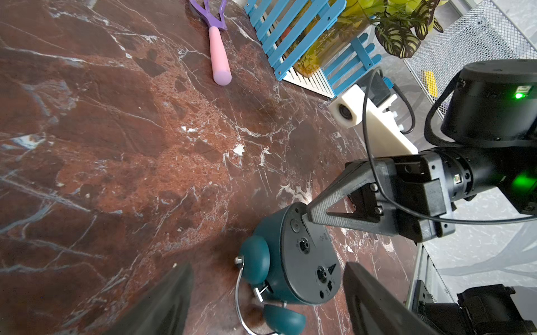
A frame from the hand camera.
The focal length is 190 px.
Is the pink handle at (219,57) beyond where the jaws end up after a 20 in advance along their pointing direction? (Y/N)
N

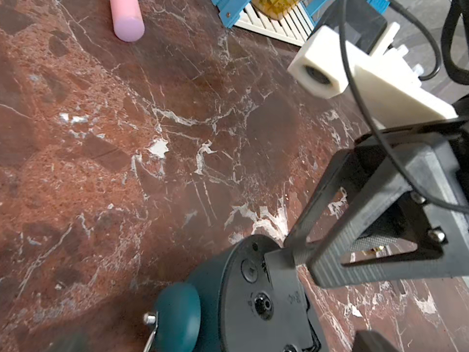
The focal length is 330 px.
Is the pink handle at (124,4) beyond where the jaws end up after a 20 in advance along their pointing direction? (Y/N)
N

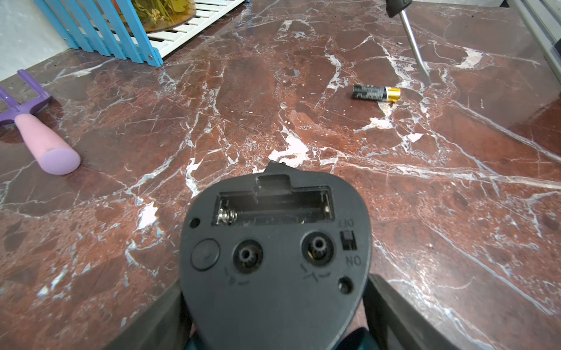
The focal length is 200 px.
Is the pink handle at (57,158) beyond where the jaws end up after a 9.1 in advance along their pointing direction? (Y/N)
N

